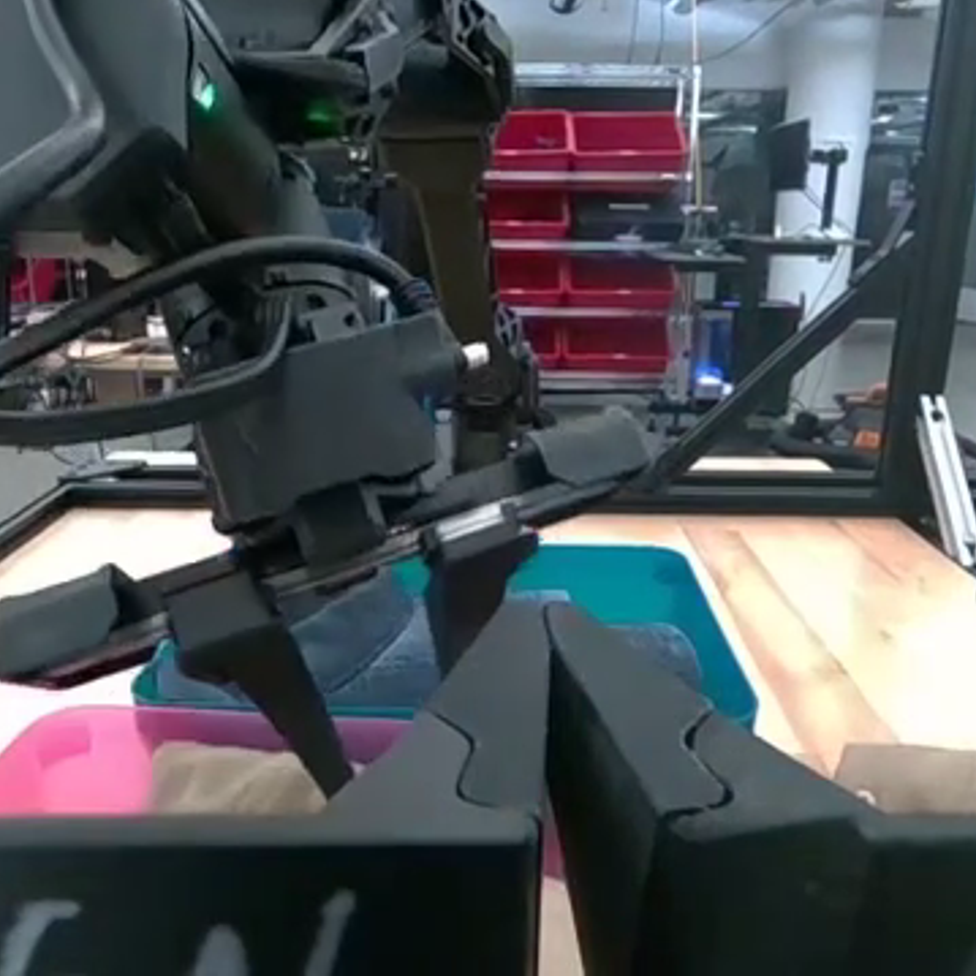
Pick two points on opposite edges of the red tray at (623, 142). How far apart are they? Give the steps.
Real size ≈ 44.4 cm
Opposite edges: (574, 142), (686, 142)
Size in the image = 686 - 574 = 112 px
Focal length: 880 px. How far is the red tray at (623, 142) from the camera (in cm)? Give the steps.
Depth = focal length · real size / size in the image = 880 · 44.4 / 112 = 348.9 cm
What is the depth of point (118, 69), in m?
0.18
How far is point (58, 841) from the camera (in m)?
0.03
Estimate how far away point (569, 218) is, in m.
3.54
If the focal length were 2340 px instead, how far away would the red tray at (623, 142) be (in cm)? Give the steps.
Depth = focal length · real size / size in the image = 2340 · 44.4 / 112 = 927.6 cm
